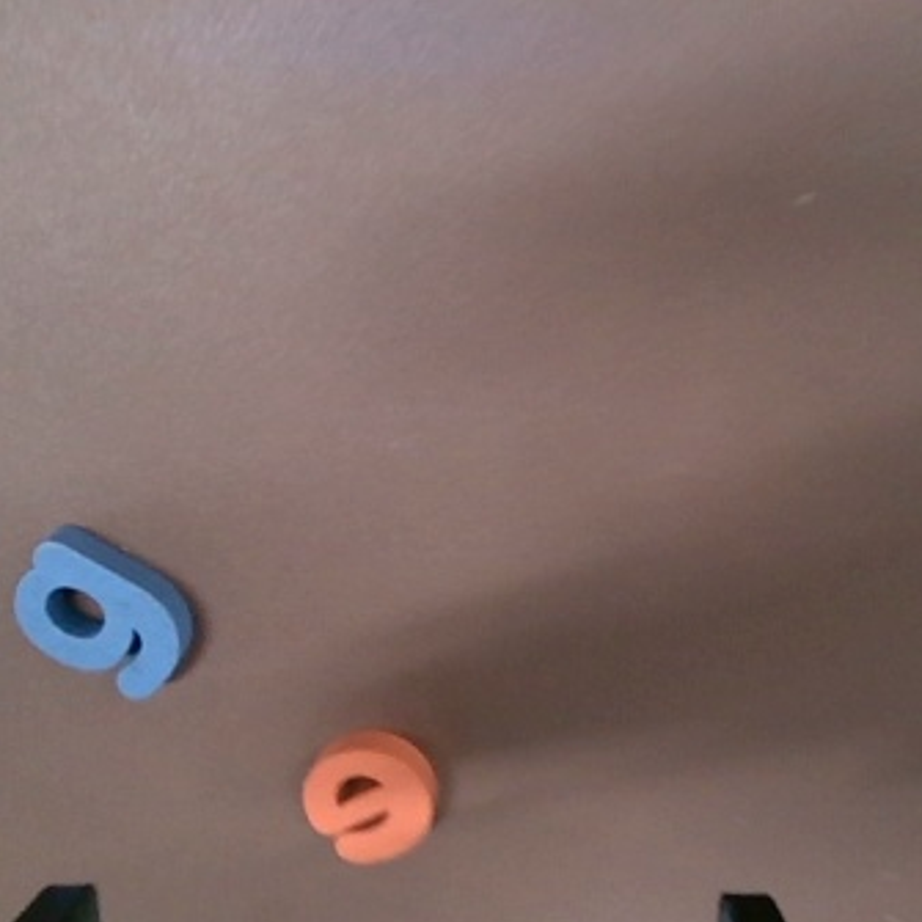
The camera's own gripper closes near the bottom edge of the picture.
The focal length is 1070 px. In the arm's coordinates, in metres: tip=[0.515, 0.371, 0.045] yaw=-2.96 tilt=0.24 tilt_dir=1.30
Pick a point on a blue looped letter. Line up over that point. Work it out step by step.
Blue looped letter: pixel (141, 628)
Spot straight below the gripper: (459, 744)
Offset right in the image ≈ -0.059 m
Offset up in the image ≈ 0.027 m
Image right, in the arm's axes = (cos(yaw), sin(yaw)) = (cos(-2.96), sin(-2.96)) = (-0.984, -0.181)
Image up, in the arm's axes = (-sin(yaw), cos(yaw)) = (0.181, -0.984)
Move = offset right × image right + offset up × image up = -0.059 × (-0.984, -0.181) + 0.027 × (0.181, -0.984) = (0.063, -0.016) m
Target = tip + move = (0.515, 0.371) + (0.063, -0.016) = (0.578, 0.355) m
Length of the move = √(0.063² + (-0.016)²) = 0.065 m
Lined up already (within 0.02 m)? 0.065 ≥ 0.02, so no
